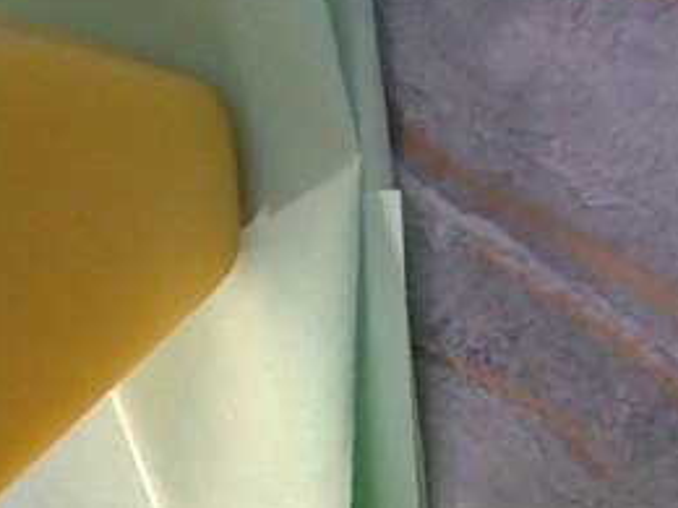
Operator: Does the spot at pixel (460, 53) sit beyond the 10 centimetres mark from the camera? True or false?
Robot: False
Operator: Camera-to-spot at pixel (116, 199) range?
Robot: About 6.7 centimetres.
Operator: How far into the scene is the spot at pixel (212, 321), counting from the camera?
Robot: About 8.6 centimetres from the camera.
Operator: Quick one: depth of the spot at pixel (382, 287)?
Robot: I'd estimate 7.7 centimetres.
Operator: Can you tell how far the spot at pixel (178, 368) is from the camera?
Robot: 8.9 centimetres or so.
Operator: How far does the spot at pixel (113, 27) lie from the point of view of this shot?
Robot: The camera is 8.9 centimetres from the spot at pixel (113, 27).
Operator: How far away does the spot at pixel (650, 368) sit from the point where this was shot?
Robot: Somewhere near 6.7 centimetres.
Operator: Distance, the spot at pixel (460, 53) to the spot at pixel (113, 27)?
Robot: I'd say 3.2 centimetres.
